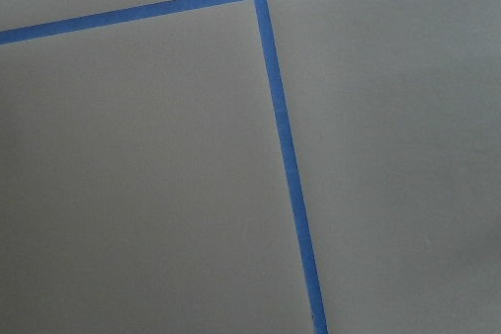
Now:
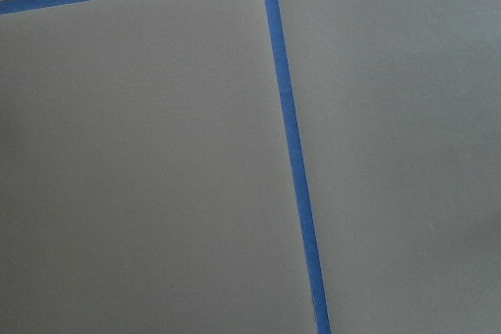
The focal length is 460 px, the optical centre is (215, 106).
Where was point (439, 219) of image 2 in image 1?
[434, 234]
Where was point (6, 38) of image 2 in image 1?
[10, 66]
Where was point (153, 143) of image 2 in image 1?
[153, 165]
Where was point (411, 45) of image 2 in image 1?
[402, 64]
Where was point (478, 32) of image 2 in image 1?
[468, 49]
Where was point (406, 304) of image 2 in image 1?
[404, 318]
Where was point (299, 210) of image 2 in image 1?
[297, 228]
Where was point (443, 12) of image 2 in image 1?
[432, 31]
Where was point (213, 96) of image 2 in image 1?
[211, 118]
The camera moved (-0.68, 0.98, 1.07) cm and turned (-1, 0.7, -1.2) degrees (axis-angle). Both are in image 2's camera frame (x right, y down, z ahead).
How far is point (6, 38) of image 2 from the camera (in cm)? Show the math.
Match in image 1: (10, 66)
Lens distortion: small
With the camera's turn undone = (10, 66) rotated by (1, -0.7, 1.2) degrees = (4, 53)
Disparity in y = 53 - 38 = 15 px
Pixels from centre = 53 - 106 = -53 px
Depth = (focal length * move down - pixels from centre * move ahead) / disparity = (460 * 0.98 - (-53) * 1.07) / 15 = (450.8 - (-56.71)) / 15 = 507.51 / 15 = 33.8 cm
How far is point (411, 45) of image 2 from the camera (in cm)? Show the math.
Match in image 1: (402, 64)
Lens distortion: small
With the camera's turn undone = (402, 64) rotated by (1, -0.7, 1.2) degrees = (397, 60)
Disparity in y = 60 - 45 = 15 px
Pixels from centre = 60 - 106 = -46 px
Depth = (focal length * move down - pixels from centre * move ahead) / disparity = (460 * 0.98 - (-46) * 1.07) / 15 = (450.8 - (-49.22)) / 15 = 500.02 / 15 = 33.3 cm
